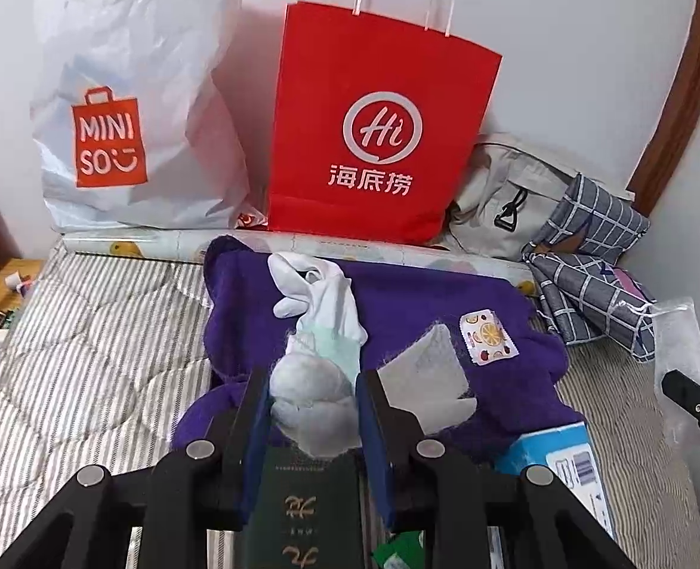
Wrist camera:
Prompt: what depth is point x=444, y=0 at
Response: 35.5cm, roughly.

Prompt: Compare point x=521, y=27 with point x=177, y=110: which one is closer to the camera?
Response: Point x=177, y=110 is closest.

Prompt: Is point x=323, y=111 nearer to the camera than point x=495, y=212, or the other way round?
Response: Looks like point x=323, y=111.

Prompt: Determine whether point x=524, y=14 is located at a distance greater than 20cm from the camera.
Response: Yes.

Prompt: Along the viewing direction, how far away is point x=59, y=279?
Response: Its depth is about 32.0cm.

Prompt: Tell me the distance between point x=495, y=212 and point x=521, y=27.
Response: Somewhere around 28.0cm.

